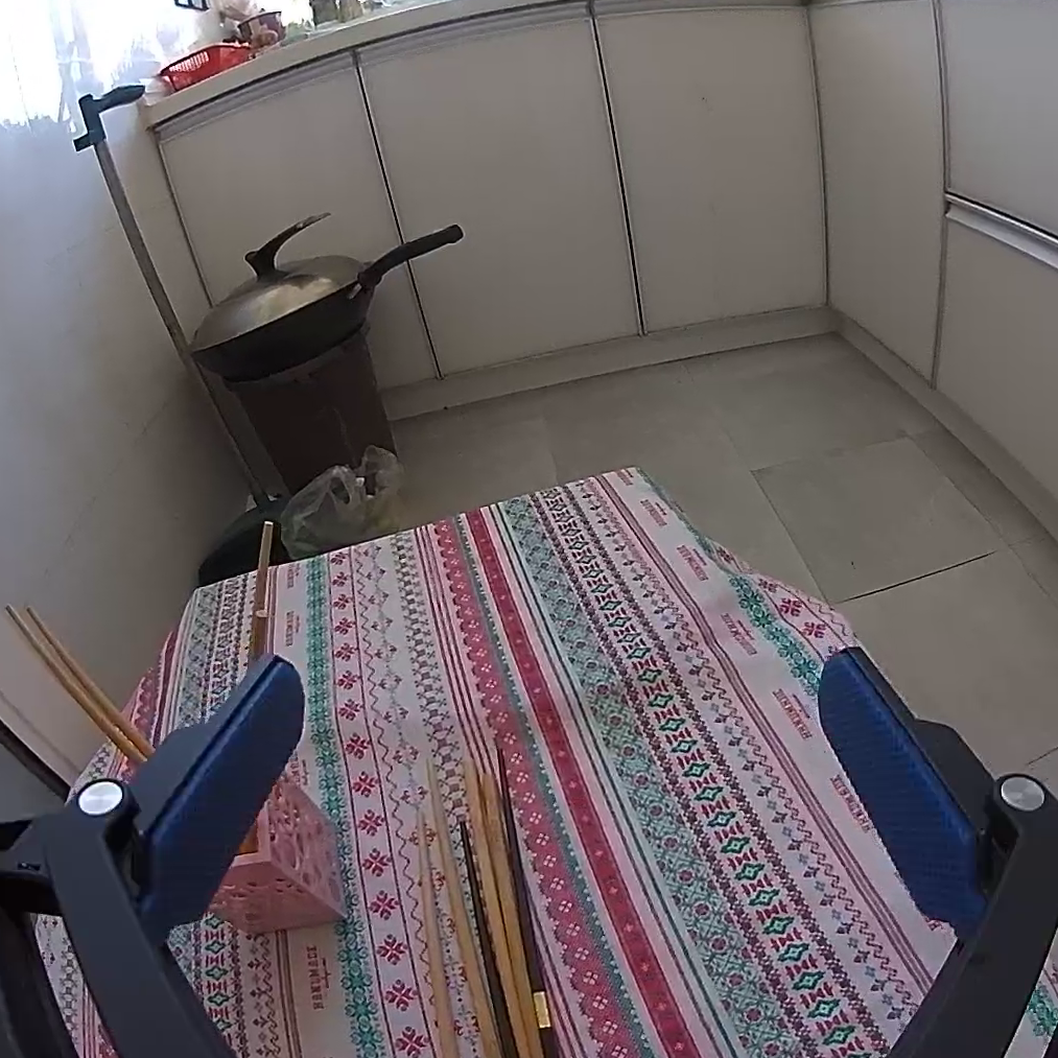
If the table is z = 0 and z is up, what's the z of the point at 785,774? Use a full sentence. Measured up from the table, the point at 785,774 is at 0.0 cm.
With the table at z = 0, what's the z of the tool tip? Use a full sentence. The fingertips are 23.9 cm off the table.
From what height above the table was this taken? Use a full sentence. The camera is 34.4 cm above the table.
